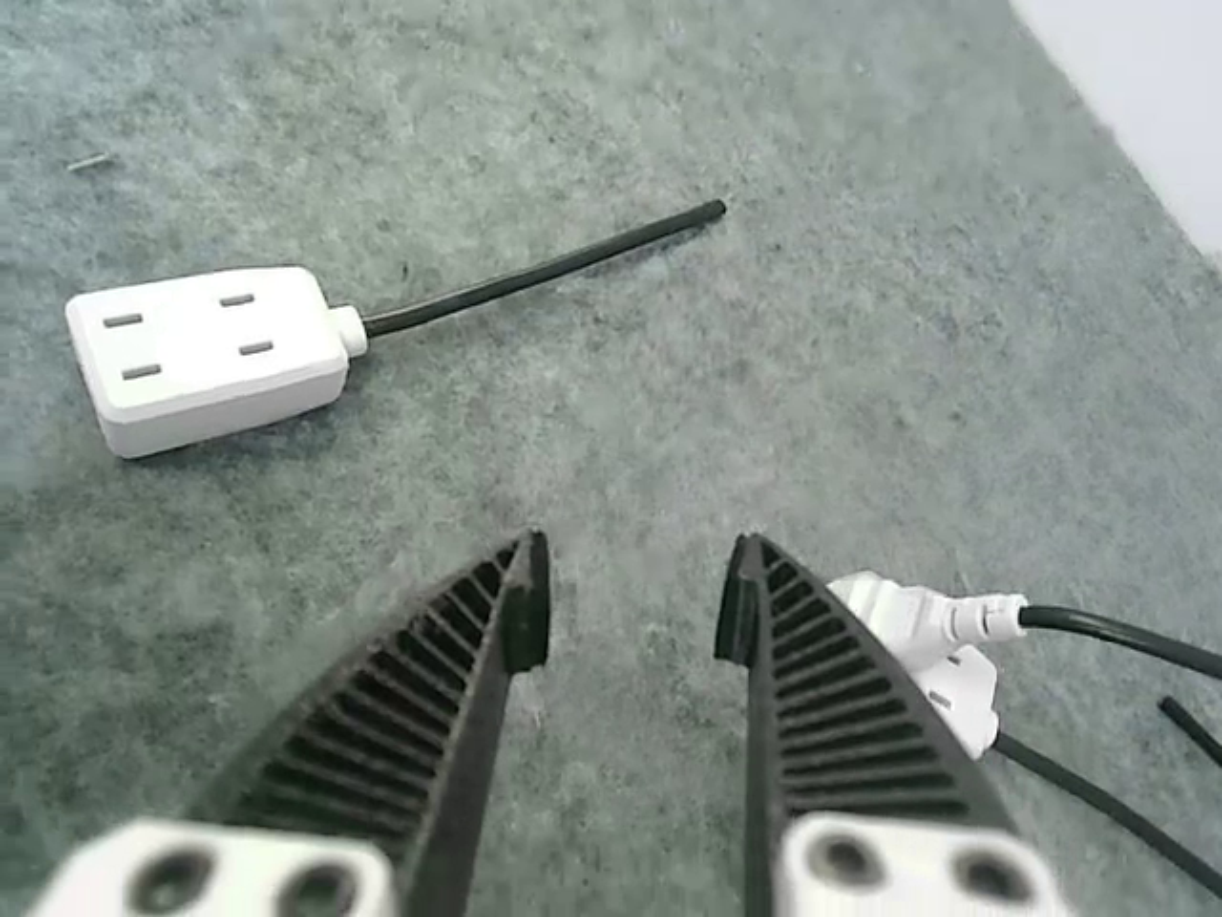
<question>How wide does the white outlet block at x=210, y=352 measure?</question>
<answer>About 3.4 cm, judging by the image.</answer>
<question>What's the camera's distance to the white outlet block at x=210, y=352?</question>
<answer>Around 18.0 cm.</answer>
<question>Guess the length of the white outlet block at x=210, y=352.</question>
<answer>Estimated 5.8 cm.</answer>
